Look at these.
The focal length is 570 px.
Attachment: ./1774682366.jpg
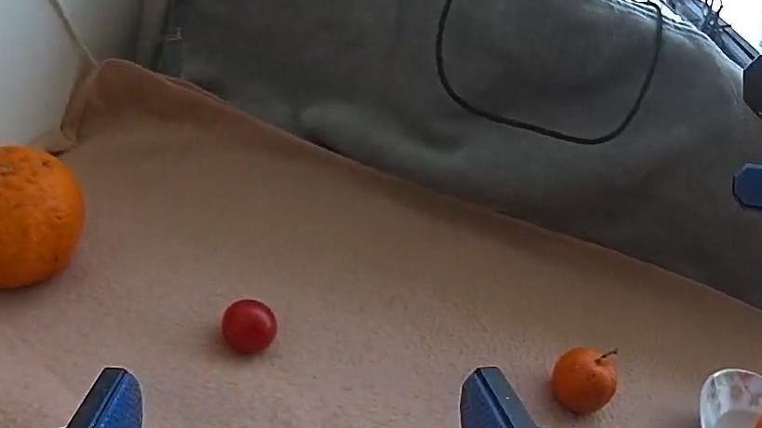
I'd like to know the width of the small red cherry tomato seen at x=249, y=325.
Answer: Maybe 2.6 centimeters.
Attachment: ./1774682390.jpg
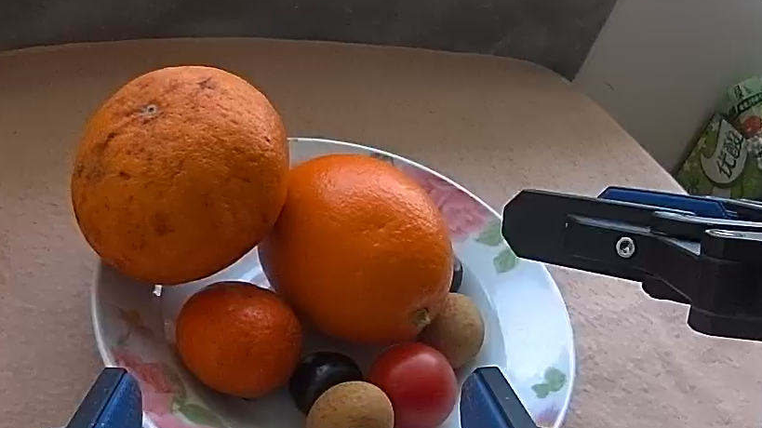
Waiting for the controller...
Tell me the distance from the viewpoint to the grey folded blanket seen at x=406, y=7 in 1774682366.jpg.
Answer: I'd say 35.2 centimeters.
